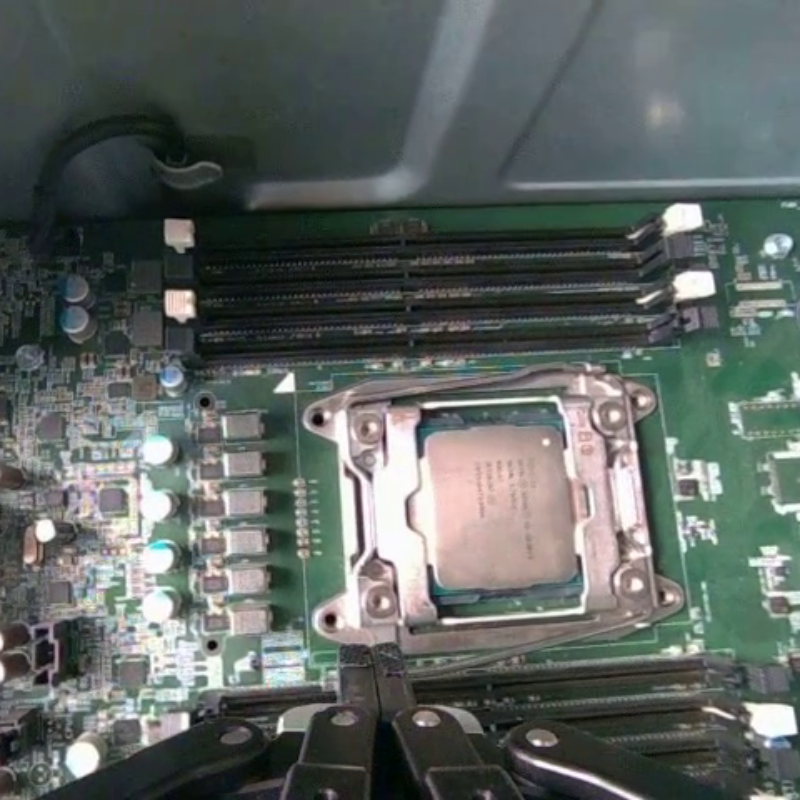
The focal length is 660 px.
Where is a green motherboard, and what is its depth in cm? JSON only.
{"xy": [90, 502], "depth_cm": 18.2}
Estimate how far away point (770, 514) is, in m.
0.19
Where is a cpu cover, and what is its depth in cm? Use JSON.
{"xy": [622, 502], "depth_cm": 18.2}
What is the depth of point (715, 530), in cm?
18.8
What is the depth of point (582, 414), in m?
0.18
